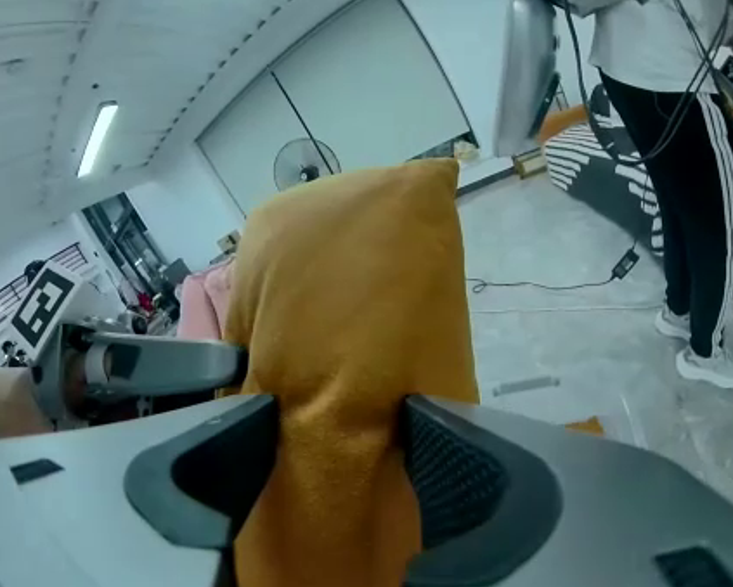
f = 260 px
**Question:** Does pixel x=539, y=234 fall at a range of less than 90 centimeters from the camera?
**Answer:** no

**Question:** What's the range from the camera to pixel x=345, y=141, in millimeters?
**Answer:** 2915 millimeters

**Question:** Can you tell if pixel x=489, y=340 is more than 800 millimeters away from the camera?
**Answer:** yes

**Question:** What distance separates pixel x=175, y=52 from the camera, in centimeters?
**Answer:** 159.7 centimeters

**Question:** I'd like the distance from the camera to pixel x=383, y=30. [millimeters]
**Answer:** 2077 millimeters

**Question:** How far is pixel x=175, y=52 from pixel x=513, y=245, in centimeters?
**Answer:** 353.0 centimeters

